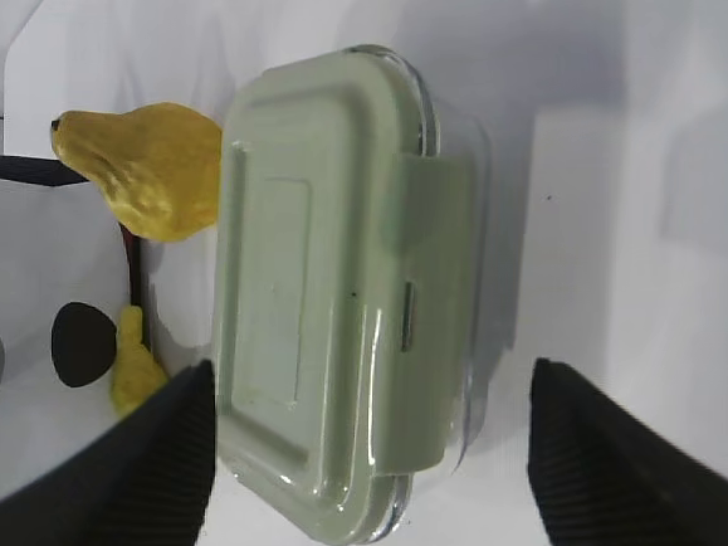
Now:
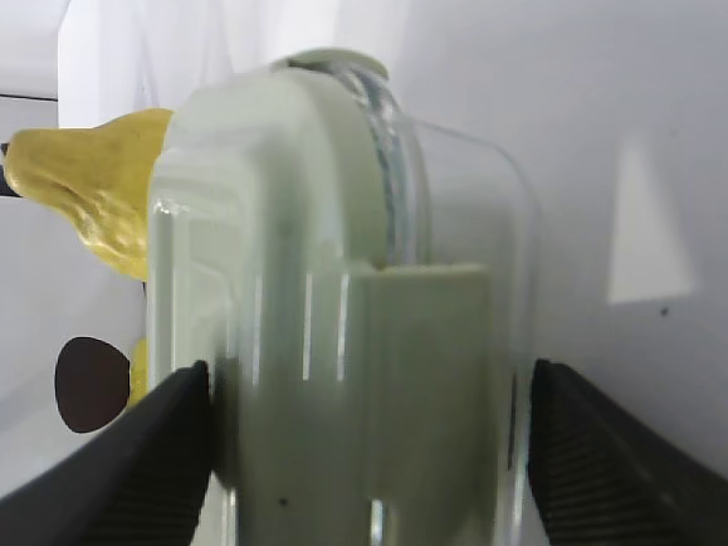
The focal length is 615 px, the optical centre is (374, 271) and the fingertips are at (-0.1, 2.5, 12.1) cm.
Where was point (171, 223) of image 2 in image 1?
[245, 158]
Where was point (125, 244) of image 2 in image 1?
[146, 206]
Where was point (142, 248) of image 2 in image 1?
[162, 208]
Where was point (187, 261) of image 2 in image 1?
[260, 182]
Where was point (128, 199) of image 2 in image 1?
[153, 168]
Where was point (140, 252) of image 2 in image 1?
[159, 212]
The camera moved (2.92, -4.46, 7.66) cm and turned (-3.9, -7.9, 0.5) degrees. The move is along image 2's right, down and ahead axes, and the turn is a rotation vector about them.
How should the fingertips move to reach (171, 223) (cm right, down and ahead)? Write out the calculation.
Match in image 1: (245, 158)
Lens distortion: small
With the camera's turn undone = (245, 158) rotated by (3.9, 7.9, -0.5) degrees = (329, 117)
Shift in x = 329 - 171 = 158 px
Pixels from centre = 329 - 374 = -45 px
Depth = (focal length * move right - pixels from centre * move ahead) / shift = (615 * 2.92 - (-45) * 7.66) / 158 = (1795.8 - (-344.7)) / 158 = 2140.5 / 158 = 13.5 cm
Right of the camera = (x - centre x) * depth / focal length = (171 - 374) * 13.5 / 615 = -4.5 cm
Down from the camera = (y - centre y) * depth / focal length = (223 - 271) * 13.5 / 615 = -1.1 cm
Offset = (right, down, depth) - fingertips = (-4.5, -1.1, 13.5) - (-0.1, 2.5, 12.1) = (-4.4, -3.6, 1.4) cm
Would closing now pinch that exact spot? no
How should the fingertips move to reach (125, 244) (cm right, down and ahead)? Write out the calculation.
Match in image 1: (146, 206)
Lens distortion: small
With the camera's turn undone = (146, 206) rotated by (3.9, 7.9, -0.5) degrees = (236, 168)
Shift in x = 236 - 125 = 111 px
Pixels from centre = 236 - 374 = -138 px
Depth = (focal length * move right - pixels from centre * move ahead) / shift = (615 * 2.92 - (-138) * 7.66) / 111 = (1795.8 - (-1057.08)) / 111 = 2852.88 / 111 = 25.7 cm
Right of the camera = (x - centre x) * depth / focal length = (125 - 374) * 25.7 / 615 = -10.4 cm
Down from the camera = (y - centre y) * depth / focal length = (244 - 271) * 25.7 / 615 = -1.1 cm
Offset = (right, down, depth) - fingertips = (-10.4, -1.1, 25.7) - (-0.1, 2.5, 12.1) = (-10.3, -3.6, 13.6) cm
Would closing now pinch that exact spot? no
